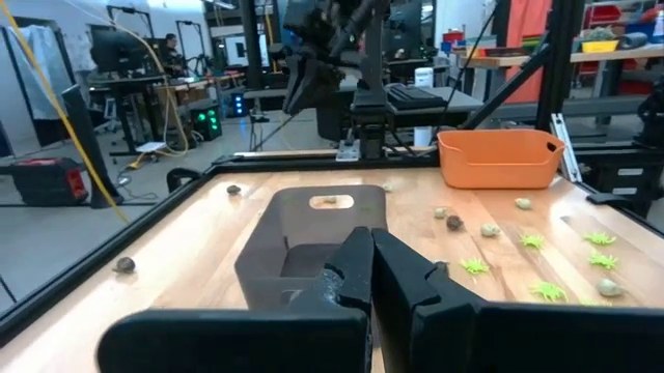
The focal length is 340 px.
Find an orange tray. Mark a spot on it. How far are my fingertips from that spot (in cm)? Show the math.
Where the fingertips would meet: pixel (366, 248), depth ≈ 11.0 cm
Orange tray: pixel (498, 155), depth ≈ 69.5 cm
Ahead = object depth − fingertip depth = 69.5 − 11.0 = 58.5 cm
Right of the fingertips ≈ 33.0 cm
Down from the fingertips ≈ -9.0 cm
Straight-line distance = √(ahead² + right² + down²) = √(58.5² + 33.0² + (-9.0)²) = 67.8 cm
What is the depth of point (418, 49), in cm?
370.0
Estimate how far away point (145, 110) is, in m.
4.312
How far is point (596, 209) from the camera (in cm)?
50.8
